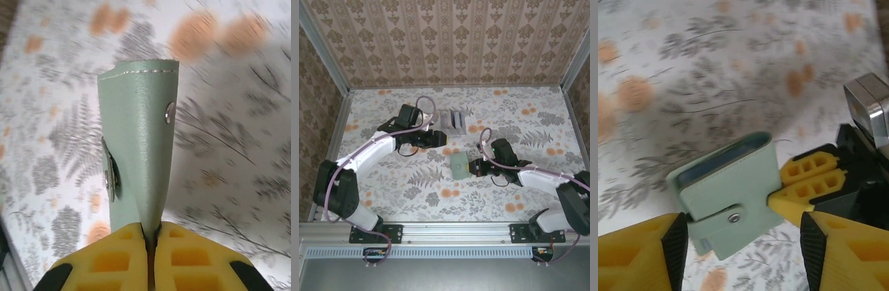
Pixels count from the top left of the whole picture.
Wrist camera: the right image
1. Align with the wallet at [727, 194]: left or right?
Easy: left.
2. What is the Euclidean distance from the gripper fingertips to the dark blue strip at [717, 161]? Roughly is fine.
About 9 centimetres from the dark blue strip at [717, 161].
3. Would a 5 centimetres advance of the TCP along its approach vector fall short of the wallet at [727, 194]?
yes
